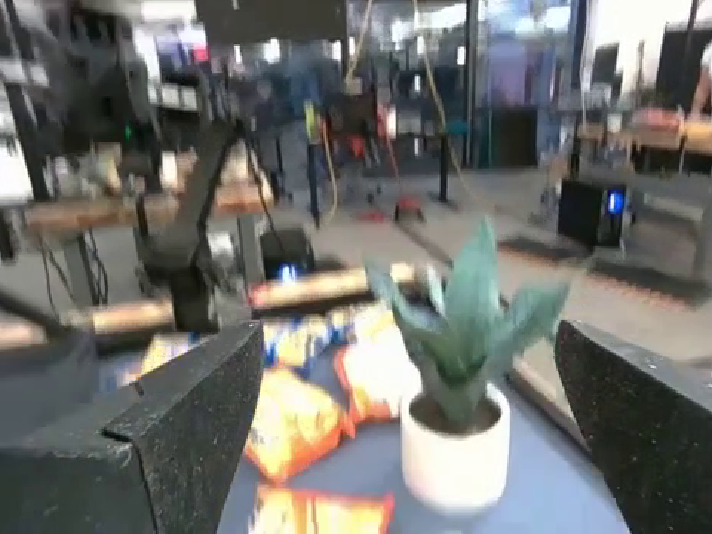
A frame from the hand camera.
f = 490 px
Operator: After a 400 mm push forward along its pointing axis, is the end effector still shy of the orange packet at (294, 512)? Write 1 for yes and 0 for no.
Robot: 0
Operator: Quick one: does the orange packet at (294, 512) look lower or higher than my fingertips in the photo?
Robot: The orange packet at (294, 512) is lower in the photo.
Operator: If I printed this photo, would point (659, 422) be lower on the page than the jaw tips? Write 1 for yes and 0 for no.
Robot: 1.
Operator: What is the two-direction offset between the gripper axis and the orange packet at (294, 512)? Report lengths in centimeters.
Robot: It's 7.3 cm left and 25.6 cm down.
